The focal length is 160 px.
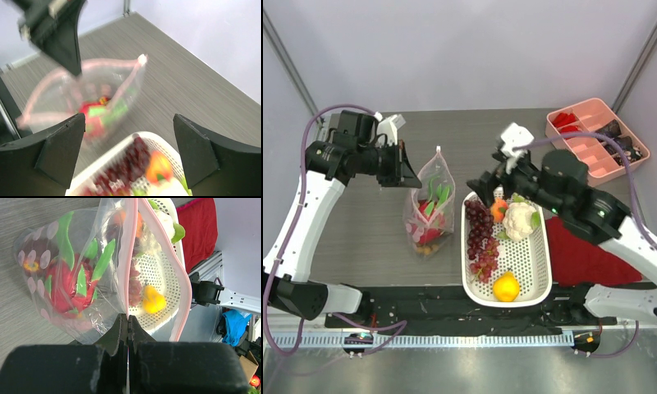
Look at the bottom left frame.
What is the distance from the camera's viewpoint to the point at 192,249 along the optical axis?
1.964 ft

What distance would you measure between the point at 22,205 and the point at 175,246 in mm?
385

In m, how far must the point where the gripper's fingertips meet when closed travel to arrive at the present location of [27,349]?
0.117

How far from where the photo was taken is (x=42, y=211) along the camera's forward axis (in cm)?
32.7

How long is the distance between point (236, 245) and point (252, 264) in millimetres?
109

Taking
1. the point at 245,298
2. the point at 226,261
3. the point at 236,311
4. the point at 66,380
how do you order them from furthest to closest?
the point at 236,311, the point at 226,261, the point at 245,298, the point at 66,380

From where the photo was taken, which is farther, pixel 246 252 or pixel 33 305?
pixel 246 252

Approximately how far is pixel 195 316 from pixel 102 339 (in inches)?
29.69

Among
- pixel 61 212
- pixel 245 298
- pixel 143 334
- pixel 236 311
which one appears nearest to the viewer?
pixel 143 334

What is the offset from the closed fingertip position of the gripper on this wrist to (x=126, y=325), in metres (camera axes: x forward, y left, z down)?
(-0.038, 0.000, 0.002)

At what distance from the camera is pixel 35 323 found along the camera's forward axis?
36.6 cm

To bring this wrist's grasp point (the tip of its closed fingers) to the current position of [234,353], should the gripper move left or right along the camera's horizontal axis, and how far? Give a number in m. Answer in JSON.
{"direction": "right", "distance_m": 0.026}

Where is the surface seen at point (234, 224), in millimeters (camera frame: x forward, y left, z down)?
(664, -437, -304)

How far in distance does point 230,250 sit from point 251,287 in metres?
0.207

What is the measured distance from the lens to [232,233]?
0.693m

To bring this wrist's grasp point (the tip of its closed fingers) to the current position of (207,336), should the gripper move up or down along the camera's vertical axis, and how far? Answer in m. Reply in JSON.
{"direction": "down", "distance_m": 0.204}

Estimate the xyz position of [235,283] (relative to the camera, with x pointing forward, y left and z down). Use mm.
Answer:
(808, -535, -70)

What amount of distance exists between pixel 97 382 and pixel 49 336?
41.4cm

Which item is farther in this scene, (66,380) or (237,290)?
(237,290)

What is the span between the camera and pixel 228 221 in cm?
67.6

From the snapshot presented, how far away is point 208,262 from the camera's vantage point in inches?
28.77

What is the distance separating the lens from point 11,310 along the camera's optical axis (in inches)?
13.10

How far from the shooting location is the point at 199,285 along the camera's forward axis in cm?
56.4

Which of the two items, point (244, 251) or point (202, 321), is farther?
point (202, 321)

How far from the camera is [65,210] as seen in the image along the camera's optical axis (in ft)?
1.153

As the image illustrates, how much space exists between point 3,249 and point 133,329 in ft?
1.109

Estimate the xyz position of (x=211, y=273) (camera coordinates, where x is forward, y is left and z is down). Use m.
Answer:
(0.762, -0.384, -0.115)
